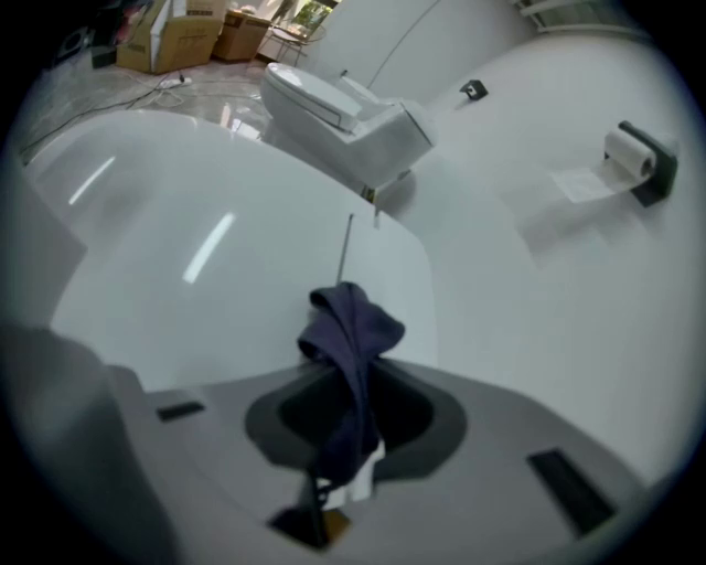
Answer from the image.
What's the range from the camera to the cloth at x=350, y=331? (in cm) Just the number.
11.2
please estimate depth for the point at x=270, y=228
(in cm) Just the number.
14.7
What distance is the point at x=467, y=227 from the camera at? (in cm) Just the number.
40.7
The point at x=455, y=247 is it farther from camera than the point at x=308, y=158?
nope
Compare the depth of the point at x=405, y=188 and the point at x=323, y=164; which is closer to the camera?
point at x=323, y=164
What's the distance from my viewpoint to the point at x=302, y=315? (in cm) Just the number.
14.2
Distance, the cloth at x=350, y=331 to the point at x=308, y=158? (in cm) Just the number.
79.5
